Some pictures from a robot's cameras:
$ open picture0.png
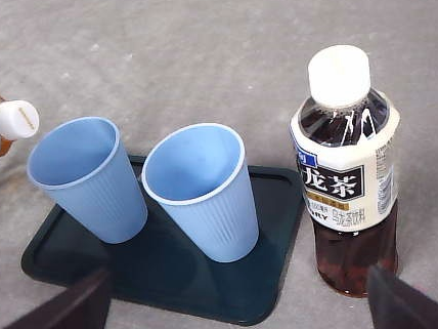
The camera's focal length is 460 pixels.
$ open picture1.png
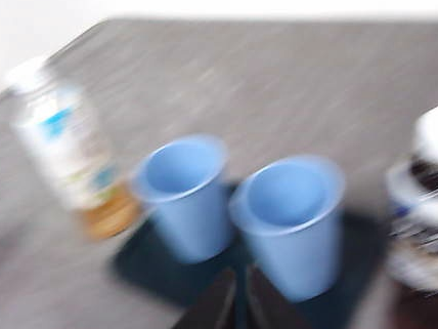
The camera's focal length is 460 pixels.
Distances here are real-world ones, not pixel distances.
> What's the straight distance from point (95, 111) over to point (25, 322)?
38.1 cm
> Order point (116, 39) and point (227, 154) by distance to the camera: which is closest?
point (227, 154)
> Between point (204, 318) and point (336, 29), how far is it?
75.1 cm
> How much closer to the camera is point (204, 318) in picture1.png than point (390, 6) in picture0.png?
50.5 cm
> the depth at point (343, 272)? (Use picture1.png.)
42.2 cm
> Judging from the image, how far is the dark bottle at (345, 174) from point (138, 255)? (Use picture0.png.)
24.9 cm
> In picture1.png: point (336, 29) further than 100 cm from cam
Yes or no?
no
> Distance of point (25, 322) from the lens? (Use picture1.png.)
48.0 cm
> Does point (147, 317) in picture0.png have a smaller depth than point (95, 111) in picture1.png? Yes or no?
yes
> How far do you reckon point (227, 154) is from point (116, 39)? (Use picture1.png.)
49.6 cm
